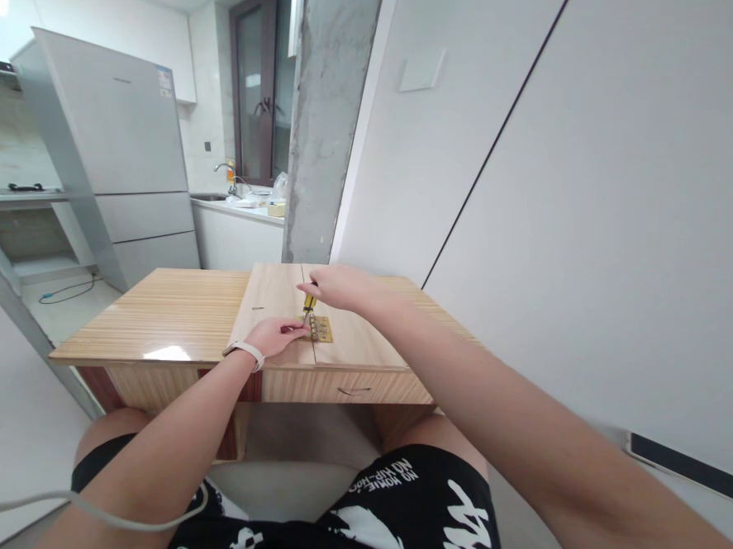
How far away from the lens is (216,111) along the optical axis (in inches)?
68.99

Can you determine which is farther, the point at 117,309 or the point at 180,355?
the point at 117,309

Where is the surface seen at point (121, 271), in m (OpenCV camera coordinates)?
(-1.520, -0.028, 1.271)

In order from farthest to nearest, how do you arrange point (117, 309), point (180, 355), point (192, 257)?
1. point (192, 257)
2. point (117, 309)
3. point (180, 355)

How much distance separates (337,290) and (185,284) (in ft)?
1.82

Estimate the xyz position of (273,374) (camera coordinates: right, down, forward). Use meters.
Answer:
(-0.177, 0.261, 0.476)

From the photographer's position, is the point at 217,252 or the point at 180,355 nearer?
the point at 180,355

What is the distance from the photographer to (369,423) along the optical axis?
1106mm

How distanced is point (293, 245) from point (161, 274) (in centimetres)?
57.2

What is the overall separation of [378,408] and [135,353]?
3.351ft

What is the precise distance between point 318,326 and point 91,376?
1.640 ft

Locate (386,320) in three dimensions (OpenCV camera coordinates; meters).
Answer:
(0.021, 0.073, 0.327)

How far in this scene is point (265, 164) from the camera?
75.11 inches

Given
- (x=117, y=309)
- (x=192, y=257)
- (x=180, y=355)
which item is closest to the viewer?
(x=180, y=355)

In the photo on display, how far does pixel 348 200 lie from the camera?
960 mm

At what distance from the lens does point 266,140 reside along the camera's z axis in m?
1.81

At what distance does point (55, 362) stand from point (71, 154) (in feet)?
4.63

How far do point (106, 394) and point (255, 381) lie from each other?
0.35 metres

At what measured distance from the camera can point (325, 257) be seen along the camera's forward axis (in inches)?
42.36

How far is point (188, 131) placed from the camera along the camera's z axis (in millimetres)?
2035

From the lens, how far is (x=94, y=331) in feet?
1.33

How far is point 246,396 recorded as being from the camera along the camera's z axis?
503 millimetres
